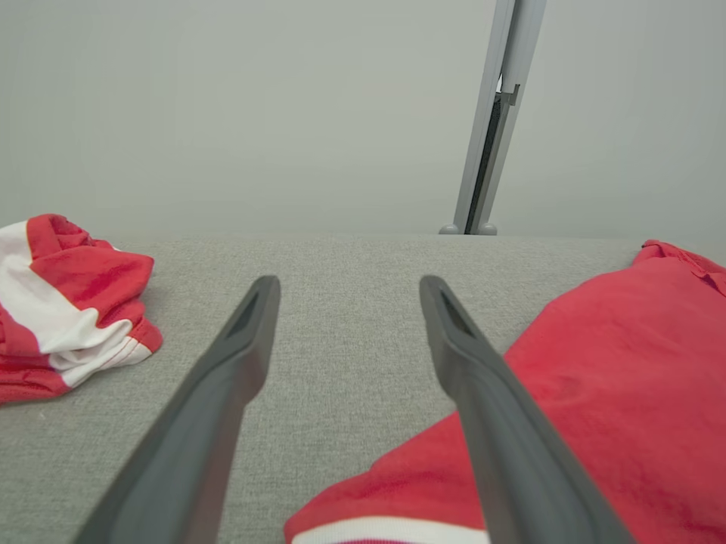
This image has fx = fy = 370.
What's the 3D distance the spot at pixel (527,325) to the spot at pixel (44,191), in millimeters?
889 millimeters
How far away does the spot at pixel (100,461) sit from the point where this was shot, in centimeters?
17.5 centimeters
